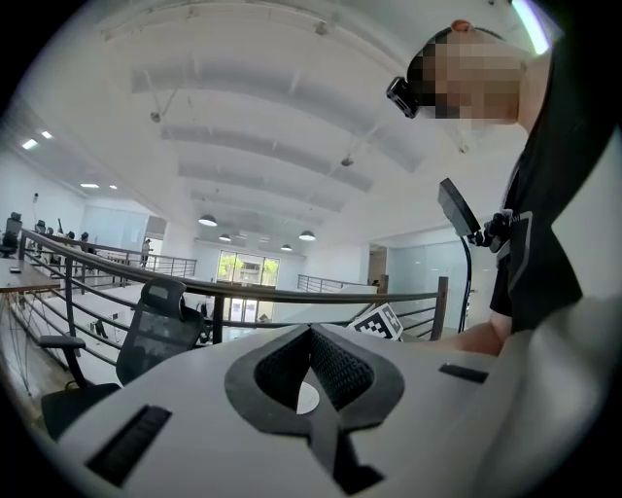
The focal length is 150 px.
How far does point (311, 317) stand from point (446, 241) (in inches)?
172.85

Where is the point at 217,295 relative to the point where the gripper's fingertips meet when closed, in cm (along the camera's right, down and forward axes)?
(-55.6, 20.4, 64.8)

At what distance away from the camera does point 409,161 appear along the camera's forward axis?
2611 mm

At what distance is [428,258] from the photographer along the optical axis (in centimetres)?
395.5

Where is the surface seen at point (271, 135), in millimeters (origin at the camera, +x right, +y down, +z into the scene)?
(-851, -2485, 2637)

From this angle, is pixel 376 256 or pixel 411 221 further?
pixel 376 256

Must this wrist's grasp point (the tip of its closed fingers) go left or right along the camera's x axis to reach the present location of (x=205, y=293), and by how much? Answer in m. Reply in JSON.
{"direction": "left", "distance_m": 0.622}

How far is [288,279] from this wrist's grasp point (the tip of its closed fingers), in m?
7.363

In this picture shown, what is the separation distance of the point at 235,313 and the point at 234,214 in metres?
5.254

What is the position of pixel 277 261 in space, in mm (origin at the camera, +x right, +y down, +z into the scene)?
(-1681, 498, 7207)

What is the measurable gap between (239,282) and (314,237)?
4.306 meters

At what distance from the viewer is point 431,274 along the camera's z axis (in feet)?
12.461

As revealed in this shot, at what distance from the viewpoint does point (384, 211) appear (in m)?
3.529

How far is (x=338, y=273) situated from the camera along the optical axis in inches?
207.71

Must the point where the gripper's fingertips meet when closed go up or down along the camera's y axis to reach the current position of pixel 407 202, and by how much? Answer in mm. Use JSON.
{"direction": "up", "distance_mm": 1163}

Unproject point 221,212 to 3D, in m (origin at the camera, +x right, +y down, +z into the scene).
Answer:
(-3.904, -1.678, 5.706)

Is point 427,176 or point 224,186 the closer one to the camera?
point 427,176

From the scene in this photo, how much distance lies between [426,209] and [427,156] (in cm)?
117.3

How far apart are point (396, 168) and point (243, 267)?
694.4 centimetres

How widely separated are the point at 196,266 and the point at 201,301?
169.0 centimetres

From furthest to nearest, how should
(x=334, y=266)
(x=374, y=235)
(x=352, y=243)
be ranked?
(x=334, y=266) > (x=352, y=243) > (x=374, y=235)

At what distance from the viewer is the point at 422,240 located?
394.6cm

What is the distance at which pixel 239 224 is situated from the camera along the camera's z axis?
6.500m

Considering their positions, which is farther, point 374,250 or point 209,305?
point 209,305

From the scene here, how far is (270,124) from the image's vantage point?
91.73 inches

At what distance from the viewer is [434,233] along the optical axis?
3354 millimetres

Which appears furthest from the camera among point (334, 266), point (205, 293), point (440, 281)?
point (334, 266)
